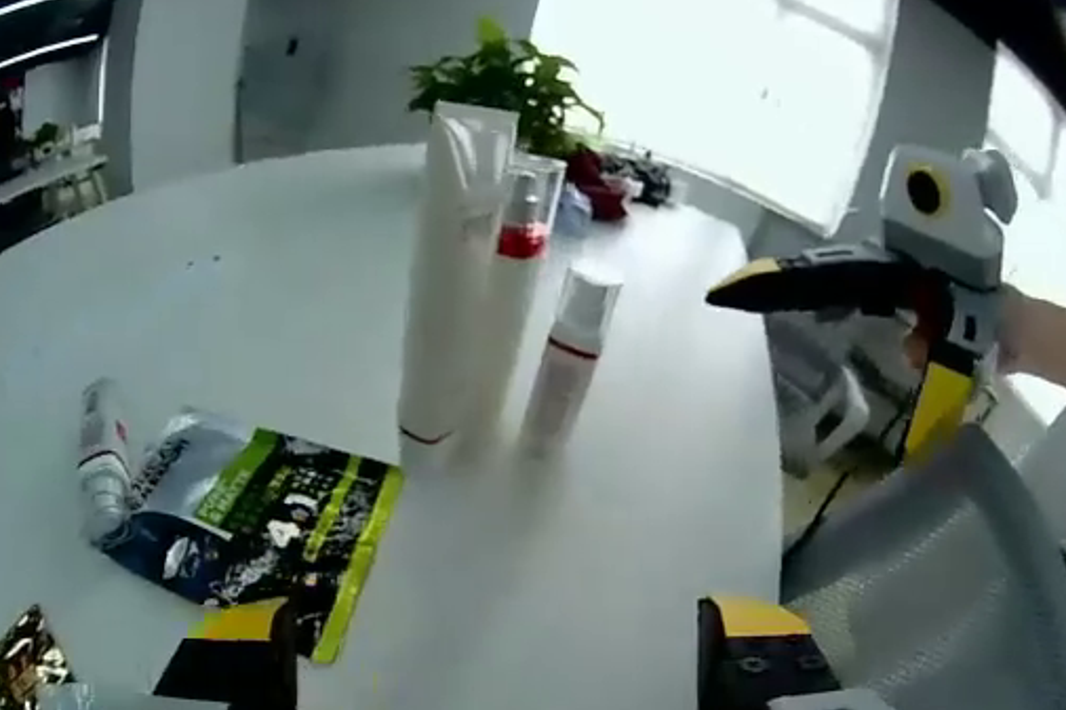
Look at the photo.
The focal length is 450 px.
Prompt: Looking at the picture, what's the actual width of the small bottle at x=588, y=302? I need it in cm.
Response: It measures about 2.7 cm.

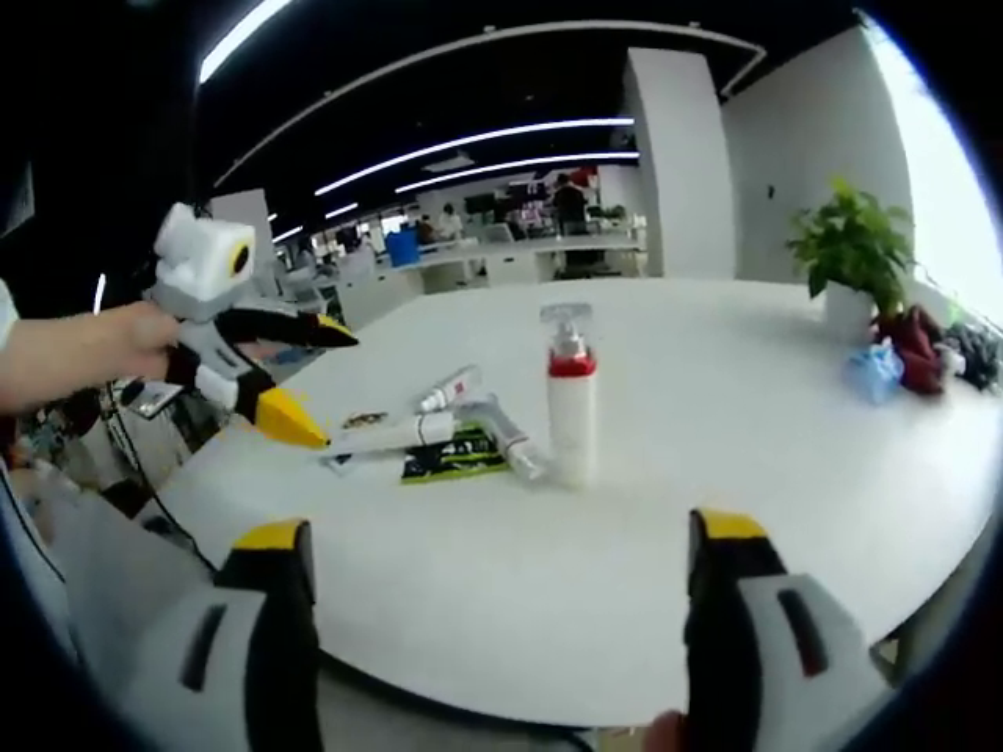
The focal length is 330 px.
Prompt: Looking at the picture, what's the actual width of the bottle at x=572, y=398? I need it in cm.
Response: It measures about 3.9 cm.

